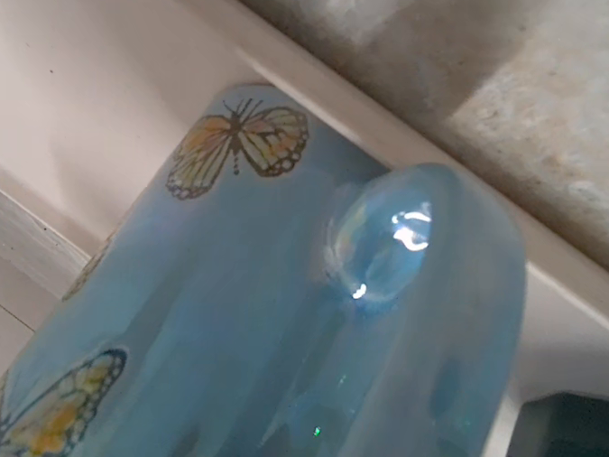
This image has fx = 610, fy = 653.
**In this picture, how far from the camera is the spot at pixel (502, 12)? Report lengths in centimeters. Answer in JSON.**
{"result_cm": 10.1}

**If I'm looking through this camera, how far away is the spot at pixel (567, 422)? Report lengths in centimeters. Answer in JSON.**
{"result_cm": 18.9}

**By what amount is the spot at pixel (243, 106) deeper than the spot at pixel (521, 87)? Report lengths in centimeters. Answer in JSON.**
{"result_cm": 2.6}

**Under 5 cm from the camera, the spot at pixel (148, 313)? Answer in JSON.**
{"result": false}

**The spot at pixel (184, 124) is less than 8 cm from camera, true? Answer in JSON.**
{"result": false}

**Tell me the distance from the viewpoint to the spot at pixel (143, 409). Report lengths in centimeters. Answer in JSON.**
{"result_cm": 10.7}

